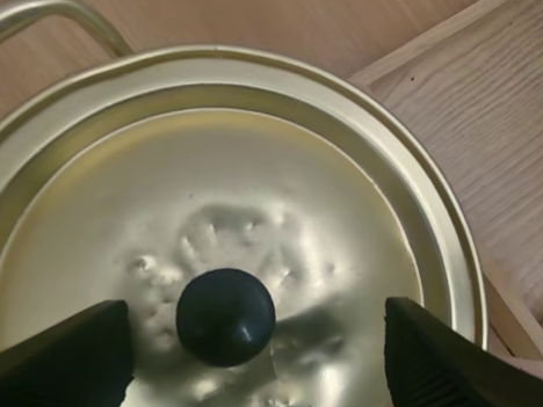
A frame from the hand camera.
- Find the real distance, not the image one, between point column 246, row 290 and point column 360, row 111. Tell me briefly.
- My estimate is 7 cm.
- whether point column 360, row 111 is farther from the viewer than point column 246, row 290
- Yes
- Point column 71, row 183 — depth? Tell me briefly.
- About 14 cm.
- How far away does point column 91, row 154 sit from the point where this was shot? Tell me briefly.
- The camera is 14 cm from point column 91, row 154.
- Which is nearest the camera out of point column 418, row 285 and point column 59, row 326? Tell me briefly.
- Pretty sure it's point column 59, row 326.
- please estimate depth for point column 140, row 293
Tell me briefly.
- Close to 13 cm.
- Calculate the distance from point column 91, row 154 to point column 59, row 326. Tell me briefly.
- Estimated: 6 cm.
